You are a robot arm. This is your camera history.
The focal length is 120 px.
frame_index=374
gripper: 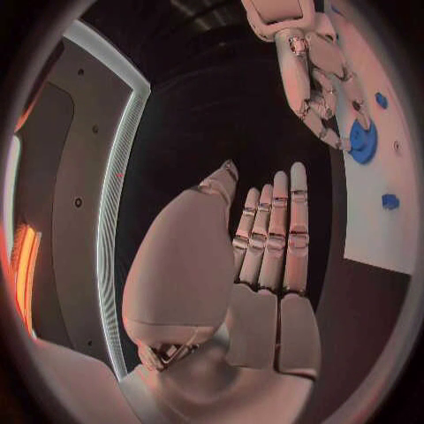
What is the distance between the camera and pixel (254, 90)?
I'd say 0.60 m.

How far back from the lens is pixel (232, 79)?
Depth: 0.67 m.

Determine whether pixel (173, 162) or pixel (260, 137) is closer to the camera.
Pixel (260, 137) is in front.

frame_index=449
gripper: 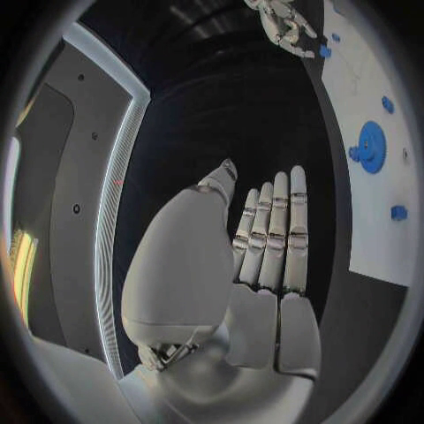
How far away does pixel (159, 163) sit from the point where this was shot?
Maybe 0.82 m.

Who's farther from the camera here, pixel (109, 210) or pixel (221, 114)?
My answer is pixel (109, 210).

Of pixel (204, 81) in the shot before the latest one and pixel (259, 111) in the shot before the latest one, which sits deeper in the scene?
Pixel (204, 81) in the shot before the latest one, I'd say.

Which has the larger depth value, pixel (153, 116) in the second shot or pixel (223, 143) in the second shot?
Pixel (153, 116) in the second shot lies farther out.

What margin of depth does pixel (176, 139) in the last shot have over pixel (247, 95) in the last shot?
Something like 0.16 m.

